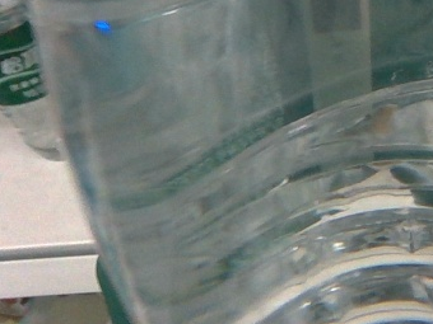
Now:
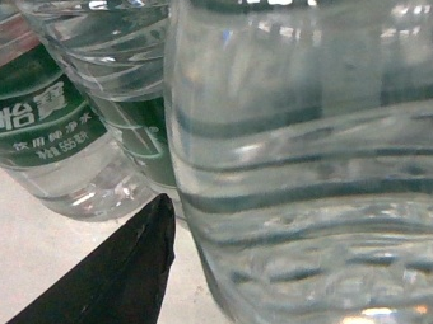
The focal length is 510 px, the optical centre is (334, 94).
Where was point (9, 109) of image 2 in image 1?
[8, 60]
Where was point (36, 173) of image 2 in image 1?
[23, 110]
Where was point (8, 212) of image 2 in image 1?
[7, 165]
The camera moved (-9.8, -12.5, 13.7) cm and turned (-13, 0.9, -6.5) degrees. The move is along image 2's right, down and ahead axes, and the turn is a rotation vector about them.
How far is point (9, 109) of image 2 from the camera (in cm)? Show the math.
In image 1: (8, 60)
Lens distortion: small
Without the rotation = (8, 60) rotated by (13, -0.9, 6.5) degrees = (-7, -101)
Parallax in y = -101 - 109 = -210 px
Pixels from centre = -101 - 94 = -195 px
Depth = (focal length * move down - pixels from centre * move ahead) / parallax = (510 * (-12.5) - (-195) * 13.7) / (-210) = (-6375 - (-2671.5)) / (-210) = -3703.5 / (-210) = 17.6 cm
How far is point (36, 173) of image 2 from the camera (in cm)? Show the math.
In image 1: (23, 110)
Lens distortion: small
Without the rotation = (23, 110) rotated by (13, -0.9, 6.5) degrees = (10, -45)
Parallax in y = -45 - 173 = -218 px
Pixels from centre = -45 - 94 = -139 px
Depth = (focal length * move down - pixels from centre * move ahead) / parallax = (510 * (-12.5) - (-139) * 13.7) / (-218) = (-6375 - (-1904.3)) / (-218) = -4470.7 / (-218) = 20.5 cm
